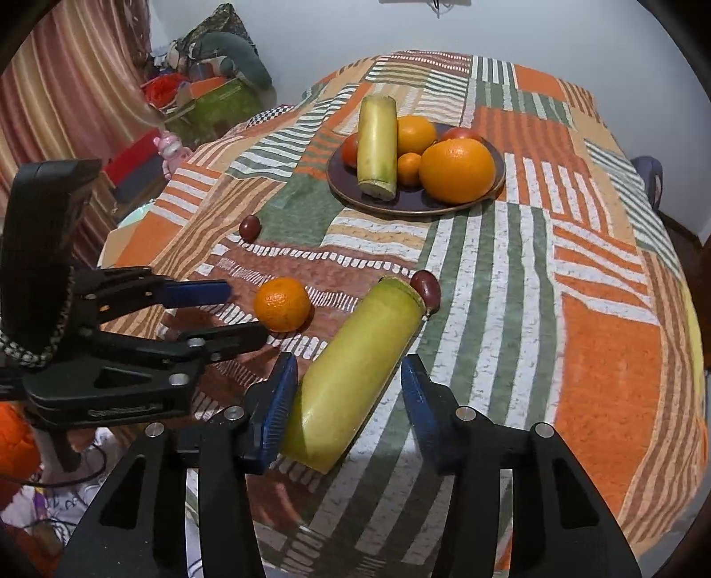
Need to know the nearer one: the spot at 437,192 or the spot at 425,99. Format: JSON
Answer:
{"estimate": "spot at 437,192"}
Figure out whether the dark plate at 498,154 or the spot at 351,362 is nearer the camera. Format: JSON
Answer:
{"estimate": "spot at 351,362"}
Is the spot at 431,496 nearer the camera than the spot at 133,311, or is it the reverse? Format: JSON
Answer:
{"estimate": "spot at 431,496"}
